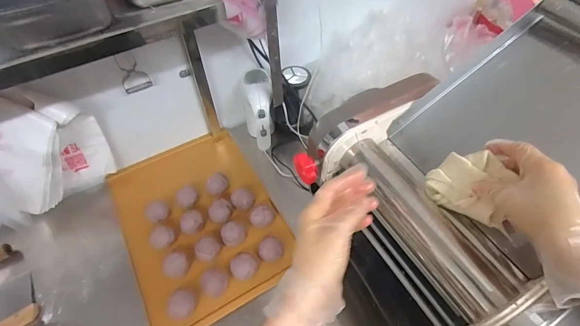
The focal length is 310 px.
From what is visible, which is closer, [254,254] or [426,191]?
[426,191]

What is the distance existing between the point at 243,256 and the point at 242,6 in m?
0.473

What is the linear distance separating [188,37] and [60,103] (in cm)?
27.0

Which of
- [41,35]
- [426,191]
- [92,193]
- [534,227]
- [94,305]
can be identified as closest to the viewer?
[534,227]

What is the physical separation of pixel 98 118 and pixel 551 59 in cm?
80.1

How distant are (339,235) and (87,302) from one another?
61.6 centimetres

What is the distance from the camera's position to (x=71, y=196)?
0.772m

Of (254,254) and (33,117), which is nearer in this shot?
(33,117)

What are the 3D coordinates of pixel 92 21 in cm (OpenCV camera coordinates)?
(-22.1, -15.8, 34.9)

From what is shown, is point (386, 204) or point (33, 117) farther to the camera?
point (33, 117)

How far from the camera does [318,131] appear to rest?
1.446ft

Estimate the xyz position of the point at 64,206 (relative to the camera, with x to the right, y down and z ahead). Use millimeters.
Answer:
(-548, 105, 760)

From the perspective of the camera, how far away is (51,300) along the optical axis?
62.7 centimetres

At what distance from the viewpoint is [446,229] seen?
36.4 cm

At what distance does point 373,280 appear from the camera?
693 mm

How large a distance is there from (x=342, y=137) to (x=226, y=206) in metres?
0.391

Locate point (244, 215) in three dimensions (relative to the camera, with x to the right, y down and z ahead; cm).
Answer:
(-10.8, 12.3, 73.4)

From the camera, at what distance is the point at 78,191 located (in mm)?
781

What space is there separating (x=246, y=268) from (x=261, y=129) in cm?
32.4

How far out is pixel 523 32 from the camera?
0.458m

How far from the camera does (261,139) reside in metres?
0.786

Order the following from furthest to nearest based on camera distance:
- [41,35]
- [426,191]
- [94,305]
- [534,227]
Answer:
[94,305]
[426,191]
[41,35]
[534,227]

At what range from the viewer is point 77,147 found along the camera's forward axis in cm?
68.2
